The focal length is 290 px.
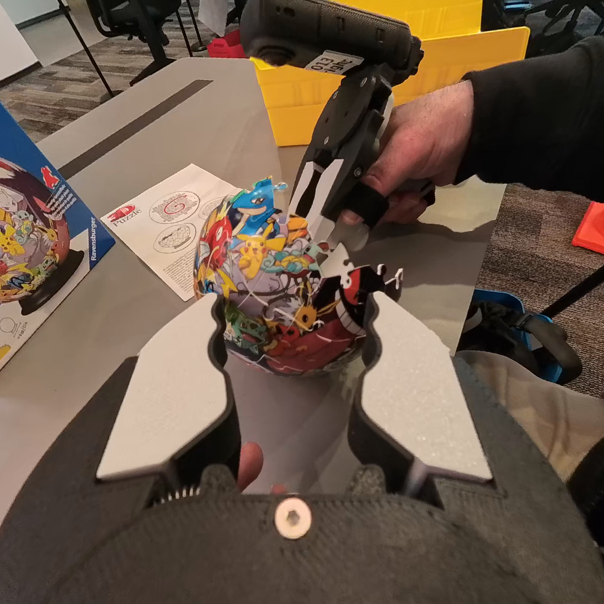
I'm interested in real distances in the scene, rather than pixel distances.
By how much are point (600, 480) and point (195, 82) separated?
2.684ft

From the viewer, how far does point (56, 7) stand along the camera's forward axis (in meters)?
3.93

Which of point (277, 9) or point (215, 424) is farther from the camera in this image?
point (277, 9)

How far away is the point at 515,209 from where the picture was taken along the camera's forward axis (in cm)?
129.3

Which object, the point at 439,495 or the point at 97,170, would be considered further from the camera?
the point at 97,170

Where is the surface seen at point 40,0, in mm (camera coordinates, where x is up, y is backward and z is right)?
(3728, -3750, -3263)

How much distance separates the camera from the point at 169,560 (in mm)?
41

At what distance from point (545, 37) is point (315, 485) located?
9.703 feet

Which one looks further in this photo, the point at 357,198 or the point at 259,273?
the point at 357,198

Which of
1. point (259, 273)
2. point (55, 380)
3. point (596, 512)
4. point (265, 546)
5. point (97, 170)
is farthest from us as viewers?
point (97, 170)

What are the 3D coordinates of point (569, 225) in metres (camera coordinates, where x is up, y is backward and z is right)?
(0.298, -1.205, 1.065)

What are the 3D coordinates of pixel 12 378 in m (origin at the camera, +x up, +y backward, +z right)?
(-0.069, -0.247, -0.256)

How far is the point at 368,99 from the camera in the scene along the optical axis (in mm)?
202

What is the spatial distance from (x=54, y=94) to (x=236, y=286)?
4.25 meters

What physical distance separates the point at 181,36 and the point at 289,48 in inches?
178.56

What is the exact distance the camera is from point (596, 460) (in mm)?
169

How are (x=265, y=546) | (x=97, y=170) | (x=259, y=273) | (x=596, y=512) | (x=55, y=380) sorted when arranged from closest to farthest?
(x=265, y=546)
(x=259, y=273)
(x=596, y=512)
(x=55, y=380)
(x=97, y=170)

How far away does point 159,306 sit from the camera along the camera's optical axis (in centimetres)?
27.7

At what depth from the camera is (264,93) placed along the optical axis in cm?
36.6

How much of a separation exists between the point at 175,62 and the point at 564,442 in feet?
3.18

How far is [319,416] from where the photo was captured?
20.1 centimetres

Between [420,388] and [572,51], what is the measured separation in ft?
0.96

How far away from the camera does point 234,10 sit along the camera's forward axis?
2915mm
